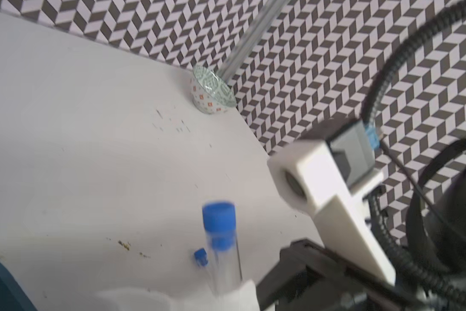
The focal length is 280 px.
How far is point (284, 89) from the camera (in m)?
0.795
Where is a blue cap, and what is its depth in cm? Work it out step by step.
Position in the image: (218, 211)
Edges: (203, 218), (234, 216)
Apparent size = √((234 − 203)² + (218 − 216)²) = 31 px
Actual size ≈ 1.6 cm
Distance from the camera = focal length × actual size / apparent size = 280 × 1.6 / 31 = 14.5 cm
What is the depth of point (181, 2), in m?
0.610
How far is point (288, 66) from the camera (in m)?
0.782
